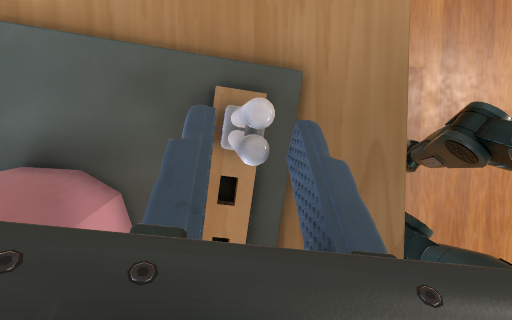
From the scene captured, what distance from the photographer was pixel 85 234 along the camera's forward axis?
62 millimetres

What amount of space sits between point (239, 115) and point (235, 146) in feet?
0.048

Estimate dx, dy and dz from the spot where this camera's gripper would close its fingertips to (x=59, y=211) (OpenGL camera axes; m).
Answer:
(-0.108, -0.040, -0.047)

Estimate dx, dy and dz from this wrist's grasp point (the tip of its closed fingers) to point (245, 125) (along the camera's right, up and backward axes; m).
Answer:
(-0.003, 0.004, -0.007)

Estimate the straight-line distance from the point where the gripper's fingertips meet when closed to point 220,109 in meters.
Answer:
0.129

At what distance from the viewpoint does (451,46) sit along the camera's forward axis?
121.7 cm

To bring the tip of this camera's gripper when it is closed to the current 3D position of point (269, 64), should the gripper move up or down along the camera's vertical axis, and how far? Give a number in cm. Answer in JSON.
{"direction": "up", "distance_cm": 7.0}

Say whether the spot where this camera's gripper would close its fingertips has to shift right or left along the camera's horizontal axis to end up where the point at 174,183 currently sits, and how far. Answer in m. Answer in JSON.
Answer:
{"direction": "left", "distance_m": 0.021}

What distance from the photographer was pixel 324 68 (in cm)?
30.9

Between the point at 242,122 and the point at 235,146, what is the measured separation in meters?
0.012

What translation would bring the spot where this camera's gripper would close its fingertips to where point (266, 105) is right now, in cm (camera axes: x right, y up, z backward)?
(0.5, 1.0, 1.5)

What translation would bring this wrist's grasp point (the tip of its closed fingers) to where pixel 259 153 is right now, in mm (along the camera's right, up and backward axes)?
(3, -9, 14)

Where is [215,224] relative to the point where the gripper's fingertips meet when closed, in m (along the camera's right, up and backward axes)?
(-0.031, -0.063, -0.132)

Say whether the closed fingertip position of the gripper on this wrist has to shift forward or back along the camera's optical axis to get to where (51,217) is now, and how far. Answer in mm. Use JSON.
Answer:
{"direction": "forward", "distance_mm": 36}

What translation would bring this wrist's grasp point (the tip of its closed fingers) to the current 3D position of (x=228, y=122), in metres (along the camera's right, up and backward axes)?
(-0.018, 0.016, -0.104)

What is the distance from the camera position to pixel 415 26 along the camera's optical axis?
3.925 ft

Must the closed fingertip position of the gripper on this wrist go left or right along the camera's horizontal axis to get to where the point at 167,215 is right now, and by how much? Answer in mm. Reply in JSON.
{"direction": "left", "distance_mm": 20}

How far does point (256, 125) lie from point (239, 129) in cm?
12.0

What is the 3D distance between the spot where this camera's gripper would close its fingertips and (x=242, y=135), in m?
0.008

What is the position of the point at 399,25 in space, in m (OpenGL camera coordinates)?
(0.126, 0.118, -0.313)
